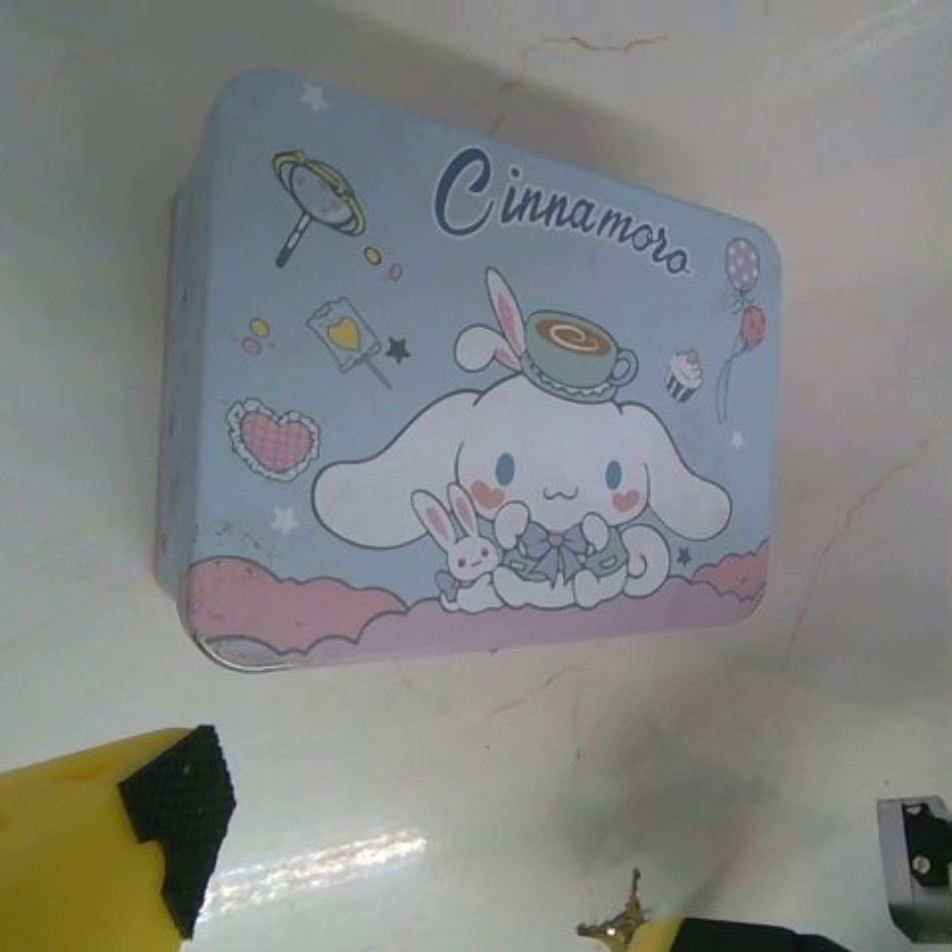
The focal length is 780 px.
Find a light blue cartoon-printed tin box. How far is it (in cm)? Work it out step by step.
Pixel: (471, 367)
Edge pixels: (459, 648), (481, 135)
Span in the image = √((481 - 459)² + (648 - 135)²) = 513 px
True span ≈ 12.7 cm
Depth = focal length · true span / span in the image = 780 · 12.7 / 513 = 19.3 cm
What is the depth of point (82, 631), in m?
0.209
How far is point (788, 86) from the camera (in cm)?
37.2
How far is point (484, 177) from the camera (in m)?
0.193
